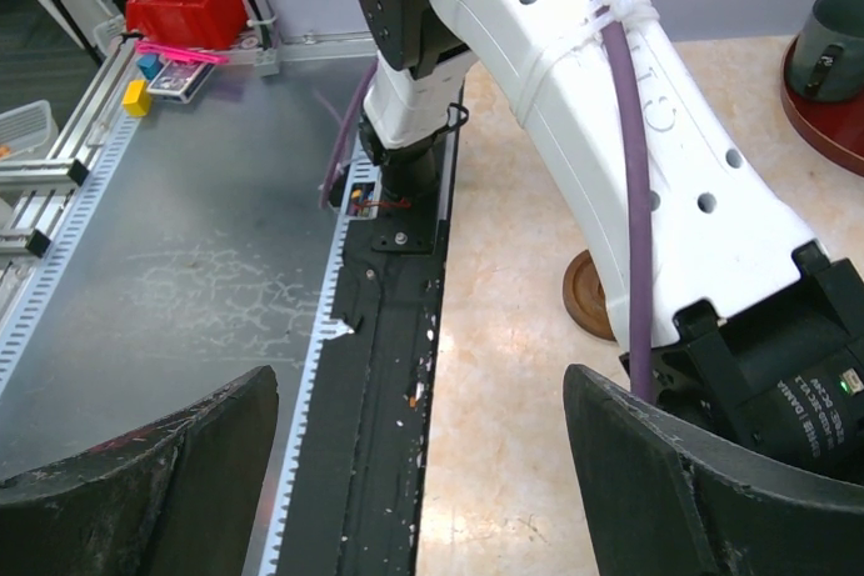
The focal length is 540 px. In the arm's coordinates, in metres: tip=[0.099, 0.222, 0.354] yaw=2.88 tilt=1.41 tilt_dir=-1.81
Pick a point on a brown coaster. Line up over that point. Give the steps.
Brown coaster: at (583, 290)
Spot straight below the gripper: (474, 542)
Error right in the image ~ 0.118 m
Error up in the image ~ 0.228 m
Image right, in the arm's axes = (cos(yaw), sin(yaw)) = (cos(2.88), sin(2.88)) = (-0.966, 0.259)
Image up, in the arm's axes = (-sin(yaw), cos(yaw)) = (-0.259, -0.966)
Move = error right * image right + error up * image up = 0.118 * (-0.966, 0.259) + 0.228 * (-0.259, -0.966) = (-0.173, -0.190) m
Goal = tip + move = (0.099, 0.222) + (-0.173, -0.190) = (-0.074, 0.032) m
Length of the move = sqrt((-0.173)**2 + (-0.190)**2) = 0.257 m
Already lined up (within 0.02 m)? 0.257 >= 0.02, so no
